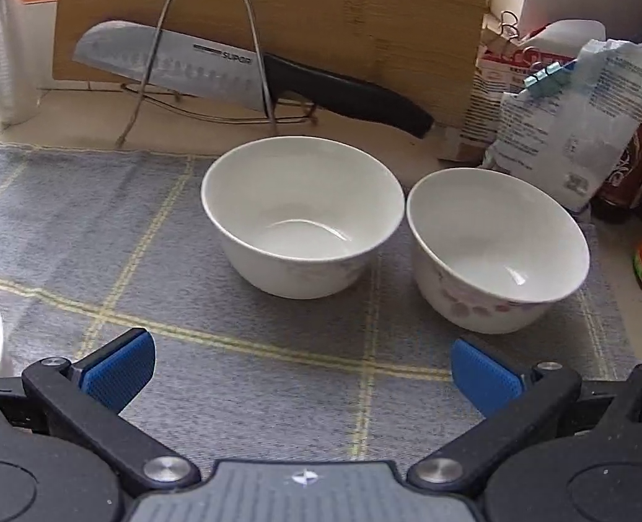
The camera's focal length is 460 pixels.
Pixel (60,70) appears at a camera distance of 335 mm.
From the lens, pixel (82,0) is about 304 mm away.
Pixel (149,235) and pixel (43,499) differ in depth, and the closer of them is pixel (43,499).
